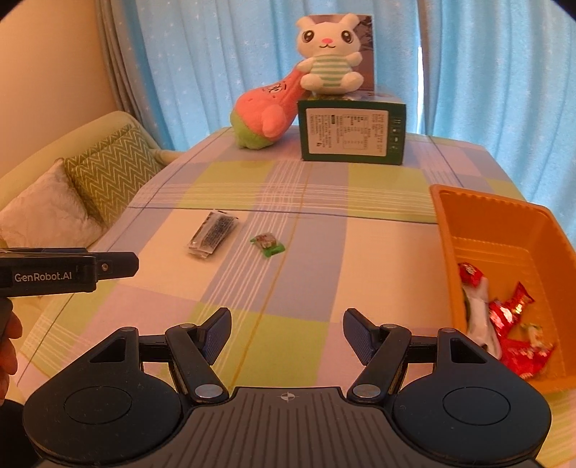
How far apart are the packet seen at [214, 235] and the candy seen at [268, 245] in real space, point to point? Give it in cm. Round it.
About 8 centimeters apart.
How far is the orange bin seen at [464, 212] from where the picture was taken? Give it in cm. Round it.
About 30 centimeters.
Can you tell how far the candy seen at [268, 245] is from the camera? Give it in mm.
Around 335 millimeters.
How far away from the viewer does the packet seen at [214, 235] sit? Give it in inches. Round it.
Looks like 14 inches.
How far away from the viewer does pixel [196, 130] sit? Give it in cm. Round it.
The camera is 117 centimeters from pixel [196, 130].
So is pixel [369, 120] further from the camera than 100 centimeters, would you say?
Nope.
